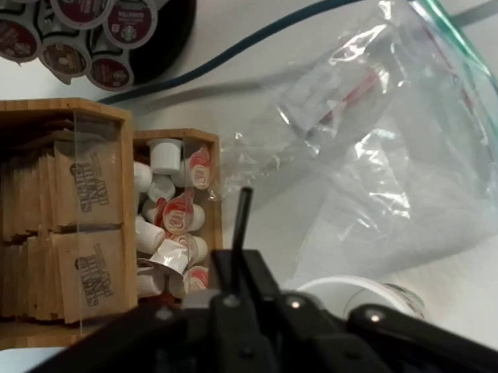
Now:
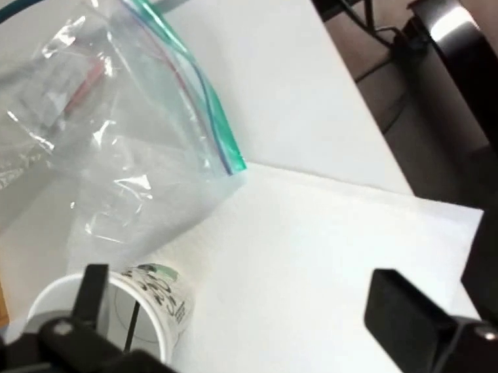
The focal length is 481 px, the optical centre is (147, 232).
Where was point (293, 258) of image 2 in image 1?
out of view
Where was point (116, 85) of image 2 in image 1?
[390, 97]
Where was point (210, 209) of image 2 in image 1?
[476, 240]
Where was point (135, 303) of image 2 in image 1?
hidden
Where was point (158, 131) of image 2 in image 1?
[430, 150]
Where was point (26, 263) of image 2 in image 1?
hidden
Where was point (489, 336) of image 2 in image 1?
on the gripper
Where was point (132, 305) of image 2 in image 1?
hidden
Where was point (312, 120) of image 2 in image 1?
out of view
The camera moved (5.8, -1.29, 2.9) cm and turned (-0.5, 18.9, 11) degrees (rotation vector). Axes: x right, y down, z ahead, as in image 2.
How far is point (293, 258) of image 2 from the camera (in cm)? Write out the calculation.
In image 1: out of view, so can't triangulate
Estimated depth ≈ 34.9 cm
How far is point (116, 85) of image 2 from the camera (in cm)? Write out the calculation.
In image 1: (390, 97)
Lens distortion: small
Without the rotation = (390, 97) rotated by (0.5, -18.9, -11) degrees = (188, 79)
Shift in x = 188 - 116 = 72 px
Pixels from centre = 188 - 147 = 41 px
Depth = (focal length · move right - pixels from centre · move ahead) / shift = (481 · 5.8 - 41 · 2.9) / 72 = (2789.8 - 118.9) / 72 = 2670.9 / 72 = 37.1 cm
